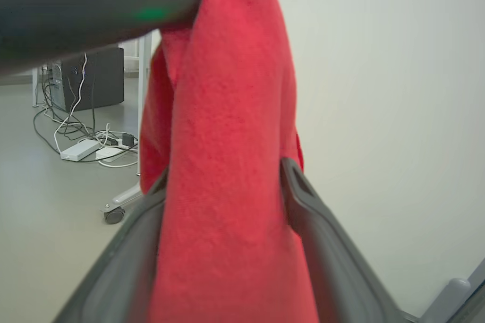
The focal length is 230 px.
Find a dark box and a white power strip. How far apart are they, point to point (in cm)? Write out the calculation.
Dark box: pixel (91, 77), depth ≈ 175.1 cm
White power strip: pixel (78, 148), depth ≈ 117.7 cm
Gap in the image plane ≈ 63.2 cm
Depth gap = 175.1 − 117.7 = 57.4 cm
Distance = √(gap in the image plane² + depth gap²) = √(63.2² + 57.4²) = 85.4 cm
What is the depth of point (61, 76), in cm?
155.3
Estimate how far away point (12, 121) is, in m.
1.396
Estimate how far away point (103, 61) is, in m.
1.814
